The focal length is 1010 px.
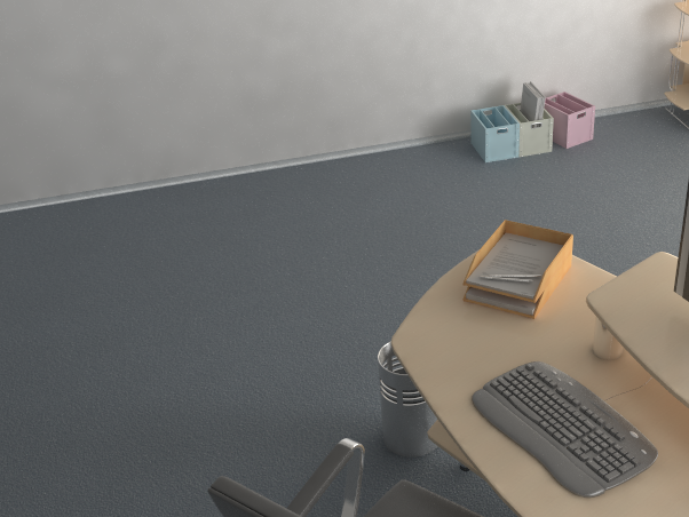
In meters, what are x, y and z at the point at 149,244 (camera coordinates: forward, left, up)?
(4.88, 0.93, 0.07)

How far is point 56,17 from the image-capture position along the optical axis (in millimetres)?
4847

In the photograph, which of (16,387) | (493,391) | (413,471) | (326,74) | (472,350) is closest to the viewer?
(493,391)

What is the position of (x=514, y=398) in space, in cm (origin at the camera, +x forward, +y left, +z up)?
(259, -44, -36)

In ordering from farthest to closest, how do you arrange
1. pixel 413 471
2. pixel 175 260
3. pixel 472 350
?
pixel 175 260 → pixel 413 471 → pixel 472 350

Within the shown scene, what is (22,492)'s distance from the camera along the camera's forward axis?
351cm

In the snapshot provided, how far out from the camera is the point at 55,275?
4.71 m

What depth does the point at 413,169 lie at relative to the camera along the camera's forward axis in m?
5.32

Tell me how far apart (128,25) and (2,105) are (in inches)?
28.9

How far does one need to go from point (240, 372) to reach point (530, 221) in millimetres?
1645

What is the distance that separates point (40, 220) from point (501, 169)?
7.75 ft

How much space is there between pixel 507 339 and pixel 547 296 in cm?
23

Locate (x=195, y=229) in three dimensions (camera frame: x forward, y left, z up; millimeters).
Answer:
(4968, 726, 140)

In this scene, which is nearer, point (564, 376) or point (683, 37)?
point (564, 376)

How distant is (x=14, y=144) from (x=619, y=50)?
10.6 feet

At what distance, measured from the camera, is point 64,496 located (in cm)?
348

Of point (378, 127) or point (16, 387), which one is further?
point (378, 127)

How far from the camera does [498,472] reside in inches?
94.8

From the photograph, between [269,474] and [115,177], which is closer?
[269,474]

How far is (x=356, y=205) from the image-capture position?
16.6 ft

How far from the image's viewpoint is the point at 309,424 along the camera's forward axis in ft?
12.1

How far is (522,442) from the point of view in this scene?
8.11ft

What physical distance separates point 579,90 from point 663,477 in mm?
3616
